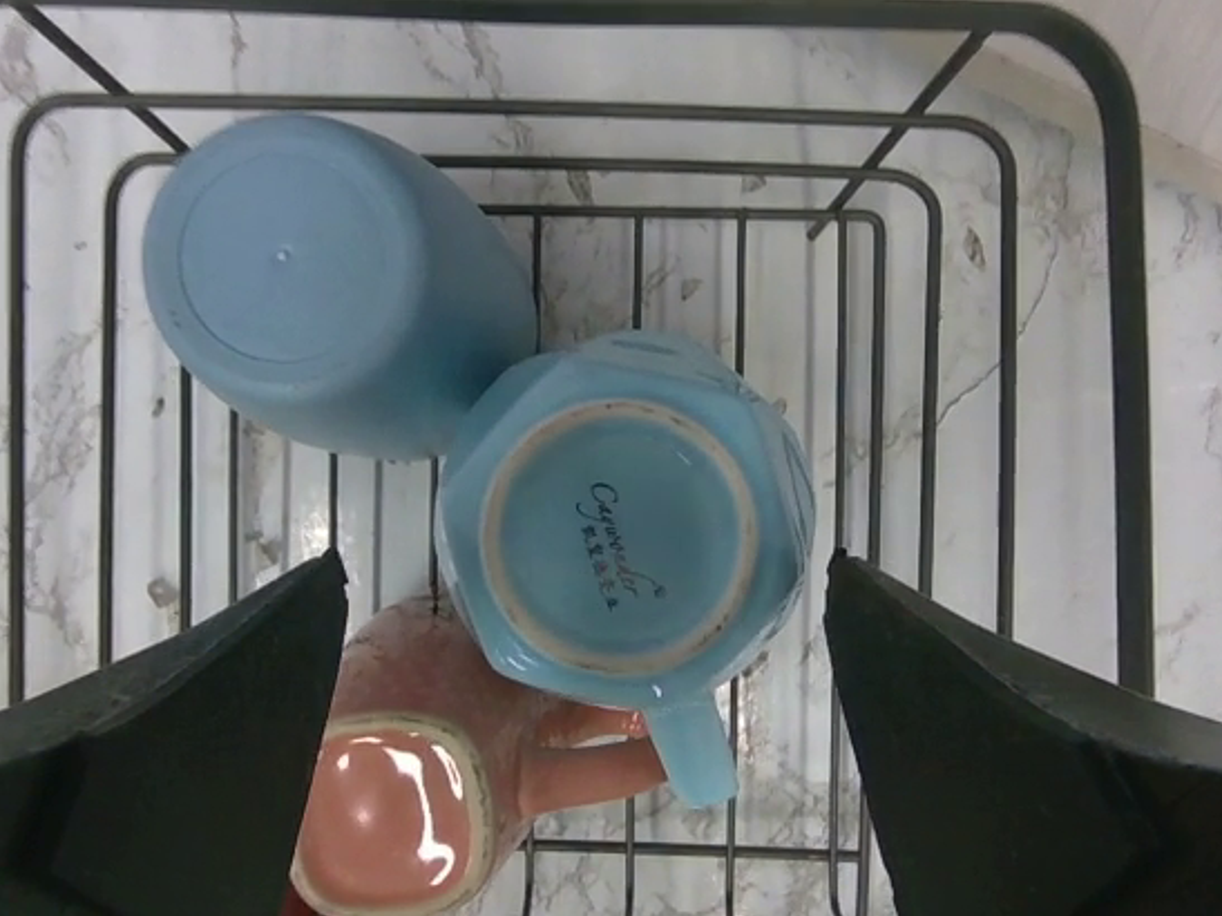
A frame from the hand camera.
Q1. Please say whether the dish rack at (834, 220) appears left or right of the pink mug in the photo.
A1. right

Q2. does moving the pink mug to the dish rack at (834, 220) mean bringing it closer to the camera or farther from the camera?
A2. farther

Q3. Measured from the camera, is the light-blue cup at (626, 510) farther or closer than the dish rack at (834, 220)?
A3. closer

